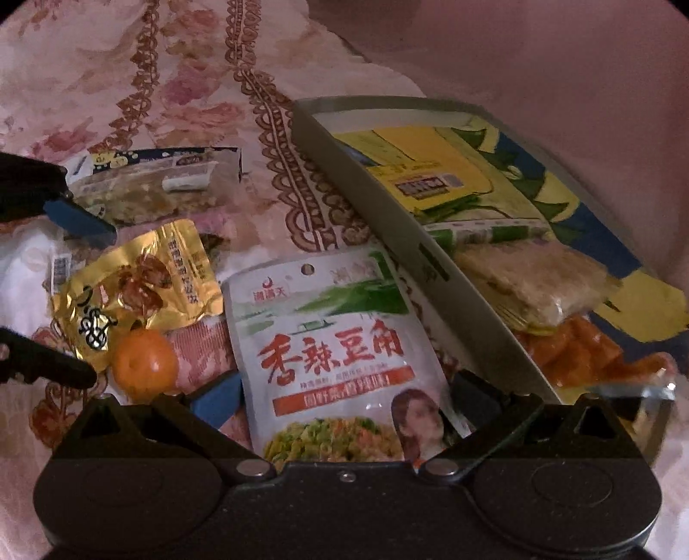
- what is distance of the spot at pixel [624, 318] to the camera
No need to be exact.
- 21 centimetres
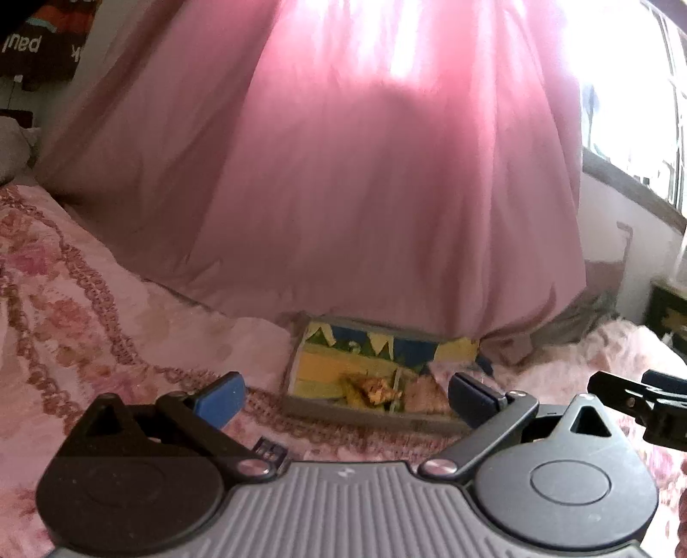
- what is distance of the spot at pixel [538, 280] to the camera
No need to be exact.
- 57 centimetres
